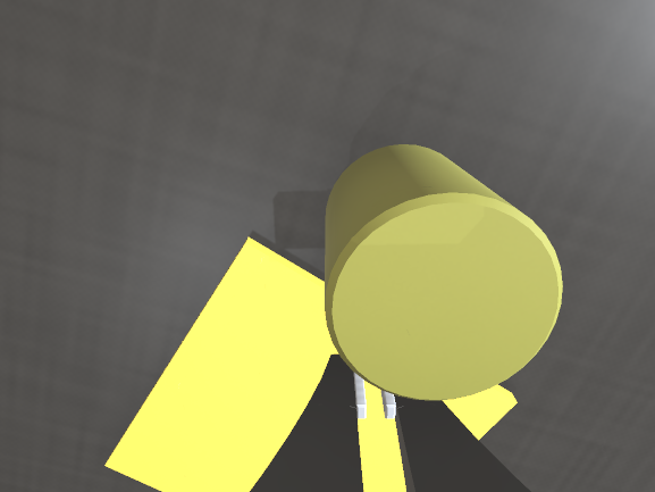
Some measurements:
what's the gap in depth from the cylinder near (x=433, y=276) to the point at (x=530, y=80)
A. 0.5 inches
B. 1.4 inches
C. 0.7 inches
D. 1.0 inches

B.

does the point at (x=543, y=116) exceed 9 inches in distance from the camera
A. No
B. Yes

A.

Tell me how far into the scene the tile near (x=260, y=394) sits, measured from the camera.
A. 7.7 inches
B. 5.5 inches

B.

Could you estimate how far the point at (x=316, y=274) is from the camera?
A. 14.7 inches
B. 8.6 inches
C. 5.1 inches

C.

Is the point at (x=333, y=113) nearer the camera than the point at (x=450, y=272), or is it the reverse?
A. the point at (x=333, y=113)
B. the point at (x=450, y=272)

B.

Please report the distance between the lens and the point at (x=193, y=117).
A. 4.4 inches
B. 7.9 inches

A.

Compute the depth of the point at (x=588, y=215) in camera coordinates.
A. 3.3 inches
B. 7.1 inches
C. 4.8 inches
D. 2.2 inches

C.

